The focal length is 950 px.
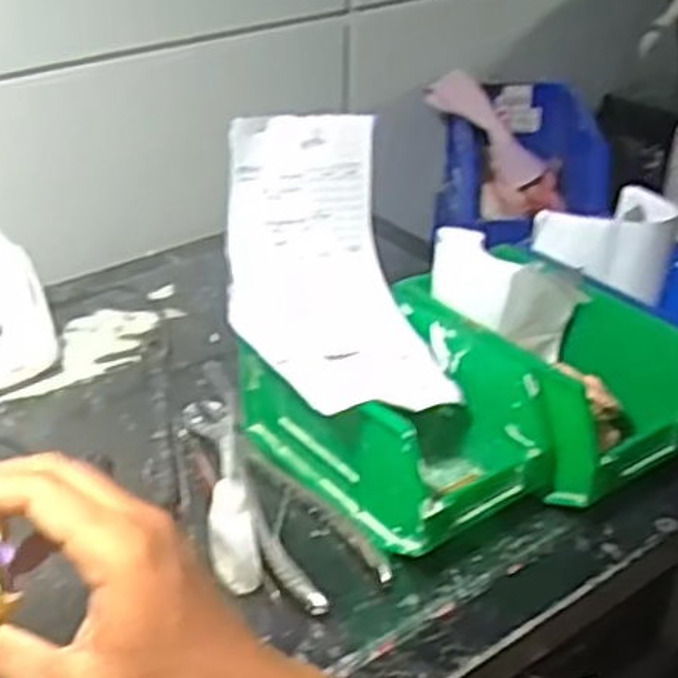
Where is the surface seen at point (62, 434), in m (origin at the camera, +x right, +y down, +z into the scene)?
(-0.177, 0.061, 0.597)

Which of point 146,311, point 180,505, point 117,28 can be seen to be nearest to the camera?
point 180,505

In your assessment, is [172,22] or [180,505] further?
[172,22]

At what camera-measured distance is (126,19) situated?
80.7 cm

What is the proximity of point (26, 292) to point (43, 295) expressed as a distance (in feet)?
0.043

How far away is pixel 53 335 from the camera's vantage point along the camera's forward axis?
25.61 inches

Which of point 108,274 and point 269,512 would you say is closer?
point 269,512

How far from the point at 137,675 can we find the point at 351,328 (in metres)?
0.256

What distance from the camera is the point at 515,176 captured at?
953 mm

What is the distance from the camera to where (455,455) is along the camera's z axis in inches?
23.15

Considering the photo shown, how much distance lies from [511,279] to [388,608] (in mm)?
208

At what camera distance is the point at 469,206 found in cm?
89.0

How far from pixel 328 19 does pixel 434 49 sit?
141 mm

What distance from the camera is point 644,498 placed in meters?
0.566

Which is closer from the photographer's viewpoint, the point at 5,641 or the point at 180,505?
the point at 5,641

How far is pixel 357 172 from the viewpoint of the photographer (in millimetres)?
567

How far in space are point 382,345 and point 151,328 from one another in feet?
0.754

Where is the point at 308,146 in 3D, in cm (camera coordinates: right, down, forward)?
(-1.8, -11.1, 55.1)

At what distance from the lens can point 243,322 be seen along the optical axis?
0.528 m

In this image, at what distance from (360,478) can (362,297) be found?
0.372ft

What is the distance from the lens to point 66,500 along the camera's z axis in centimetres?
36.9

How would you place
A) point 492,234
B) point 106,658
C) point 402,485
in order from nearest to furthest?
point 106,658, point 402,485, point 492,234

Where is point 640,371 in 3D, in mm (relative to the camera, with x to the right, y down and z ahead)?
(184, 20, 589)
